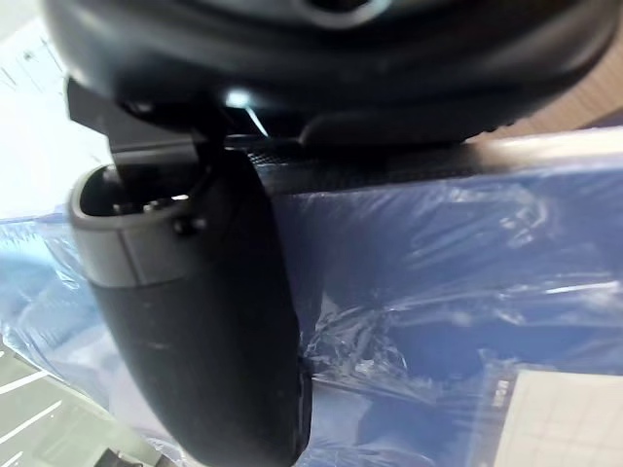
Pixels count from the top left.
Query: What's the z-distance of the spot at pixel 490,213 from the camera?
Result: From the viewpoint of this photo, the spot at pixel 490,213 is 8.3 centimeters away.
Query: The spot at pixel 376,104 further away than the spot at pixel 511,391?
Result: No.
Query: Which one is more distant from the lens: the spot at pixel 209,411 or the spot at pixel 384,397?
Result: As for the spot at pixel 209,411 and the spot at pixel 384,397, the farther away is the spot at pixel 384,397.
